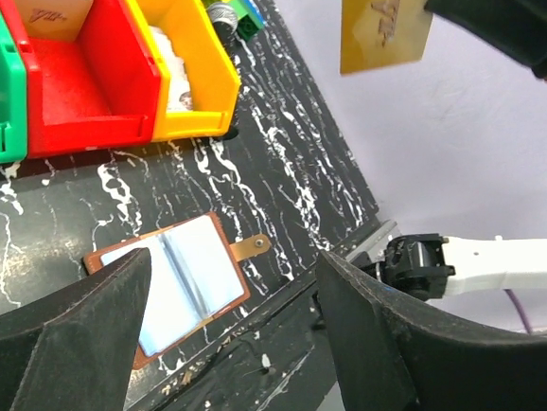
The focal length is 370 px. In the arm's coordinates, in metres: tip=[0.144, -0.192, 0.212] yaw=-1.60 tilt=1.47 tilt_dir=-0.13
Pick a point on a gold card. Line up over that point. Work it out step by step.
Gold card: at (386, 22)
Spot straight below the gripper: (50, 340)
Gap right in the image ≈ 0.056 m
Gap up in the image ≈ 0.148 m
Image right, in the arm's axes = (cos(yaw), sin(yaw)) = (cos(-1.60), sin(-1.60)) = (-0.029, -1.000)
Image up, in the arm's axes = (-sin(yaw), cos(yaw)) = (1.000, -0.029)
Move = gap right × image right + gap up × image up = 0.056 × (-0.029, -1.000) + 0.148 × (1.000, -0.029) = (0.146, -0.060) m
New position = tip + move = (0.144, -0.192) + (0.146, -0.060) = (0.290, -0.252) m
Length of the move = √(0.146² + (-0.060)²) = 0.158 m
Already lined up (within 0.02 m)? 0.158 ≥ 0.02, so no
